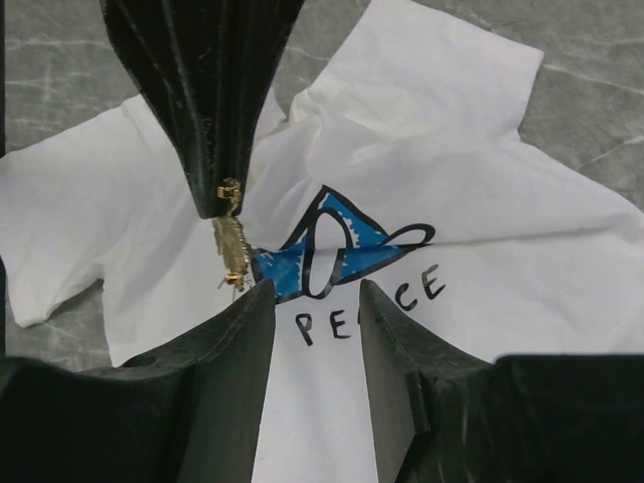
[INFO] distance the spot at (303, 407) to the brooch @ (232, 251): 0.226 m
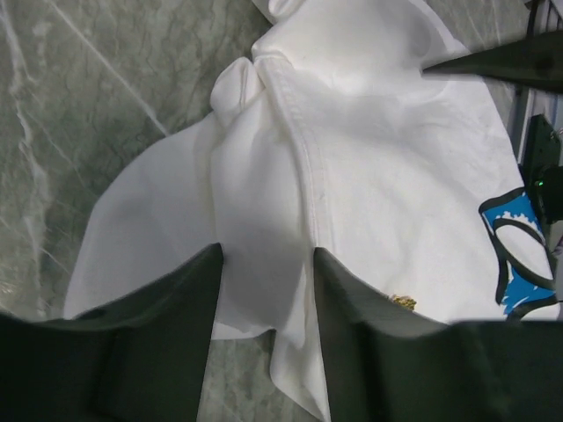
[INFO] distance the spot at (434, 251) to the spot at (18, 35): 0.232 m
